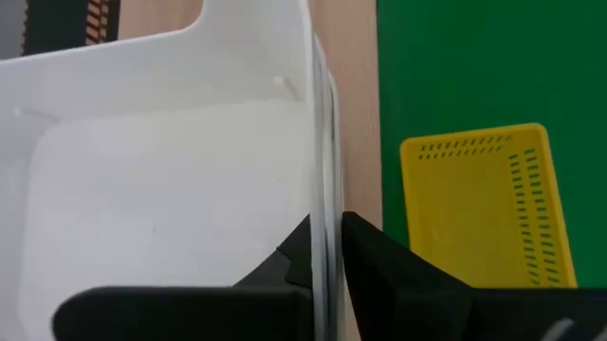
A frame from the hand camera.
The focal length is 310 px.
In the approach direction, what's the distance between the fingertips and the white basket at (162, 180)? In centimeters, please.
roughly 4.4 centimeters

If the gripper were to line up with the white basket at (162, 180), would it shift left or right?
left

